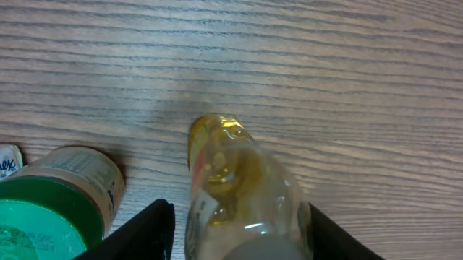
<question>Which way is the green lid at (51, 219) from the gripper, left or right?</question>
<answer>Confirmed: left.</answer>
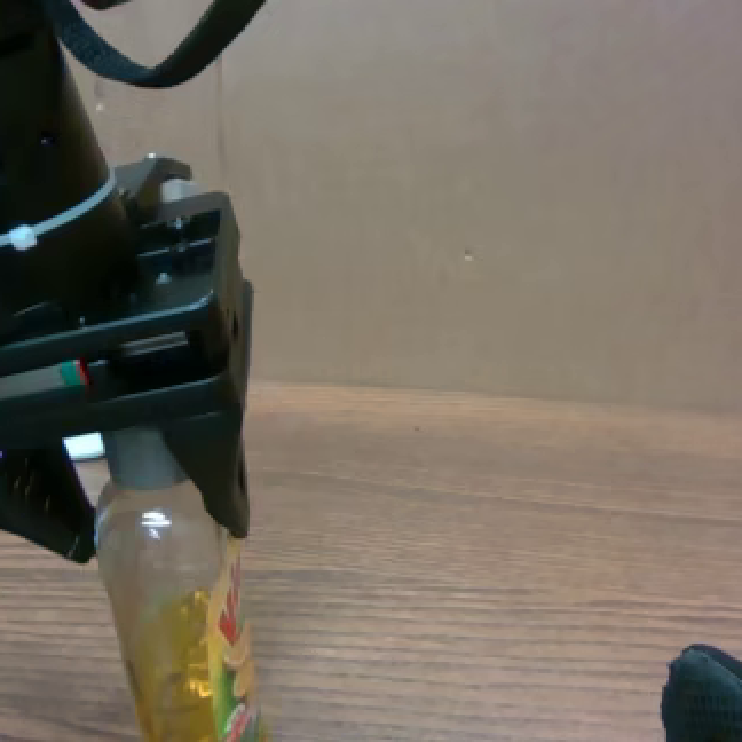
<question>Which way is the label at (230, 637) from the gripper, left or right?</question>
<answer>Confirmed: left.</answer>
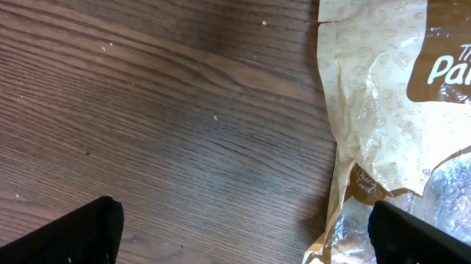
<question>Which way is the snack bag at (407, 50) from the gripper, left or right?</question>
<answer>Confirmed: right.</answer>
